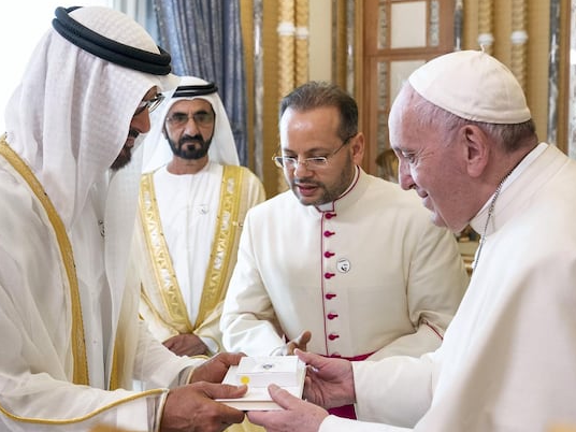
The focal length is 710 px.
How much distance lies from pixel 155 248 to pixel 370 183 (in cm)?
152

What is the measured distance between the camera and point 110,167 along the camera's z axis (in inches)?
89.0

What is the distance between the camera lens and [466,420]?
151cm

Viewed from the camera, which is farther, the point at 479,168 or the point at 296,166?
the point at 296,166

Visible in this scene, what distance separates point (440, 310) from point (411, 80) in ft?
3.89

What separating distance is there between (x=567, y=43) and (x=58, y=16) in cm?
561

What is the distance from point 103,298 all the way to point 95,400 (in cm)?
54

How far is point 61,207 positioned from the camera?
2.03 meters

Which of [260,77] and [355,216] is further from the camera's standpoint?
[260,77]

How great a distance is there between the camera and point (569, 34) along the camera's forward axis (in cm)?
657

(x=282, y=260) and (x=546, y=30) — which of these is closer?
(x=282, y=260)

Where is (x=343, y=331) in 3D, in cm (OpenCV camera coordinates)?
(23, 49, 297)

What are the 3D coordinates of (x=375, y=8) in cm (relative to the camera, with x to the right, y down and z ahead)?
(92, -220, 752)

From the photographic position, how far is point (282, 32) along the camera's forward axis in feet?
22.1

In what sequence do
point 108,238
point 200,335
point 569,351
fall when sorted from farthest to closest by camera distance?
point 200,335, point 108,238, point 569,351

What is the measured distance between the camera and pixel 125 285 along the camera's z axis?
246 cm

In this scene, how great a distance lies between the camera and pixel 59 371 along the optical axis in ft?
6.27

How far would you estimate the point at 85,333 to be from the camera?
2.11 meters

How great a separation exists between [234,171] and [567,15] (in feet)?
12.9

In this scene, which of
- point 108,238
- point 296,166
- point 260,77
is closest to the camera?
point 108,238

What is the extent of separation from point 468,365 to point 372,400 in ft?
2.80

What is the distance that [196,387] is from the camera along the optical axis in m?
2.02

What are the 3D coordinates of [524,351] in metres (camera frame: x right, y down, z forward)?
(0.50, 0.28, 1.48)
